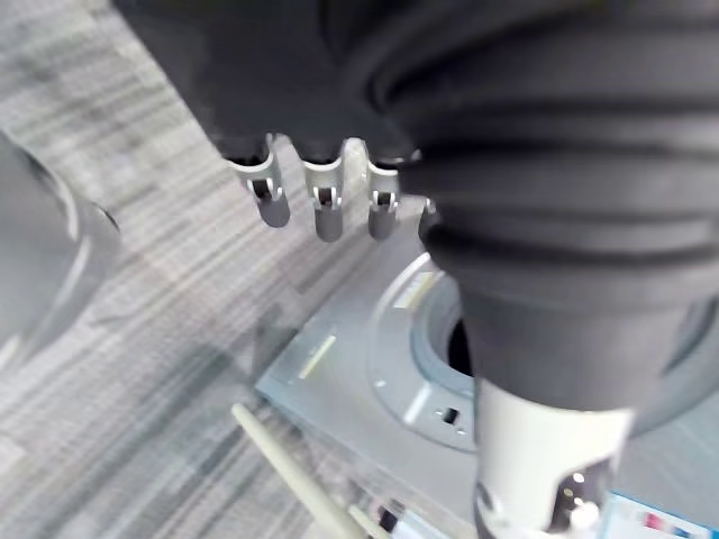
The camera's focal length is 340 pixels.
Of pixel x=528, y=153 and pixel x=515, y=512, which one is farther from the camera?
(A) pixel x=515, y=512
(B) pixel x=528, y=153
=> A
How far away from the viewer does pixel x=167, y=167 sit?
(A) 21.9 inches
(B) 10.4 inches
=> A
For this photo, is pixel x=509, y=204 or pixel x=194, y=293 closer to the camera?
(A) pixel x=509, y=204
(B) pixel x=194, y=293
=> A
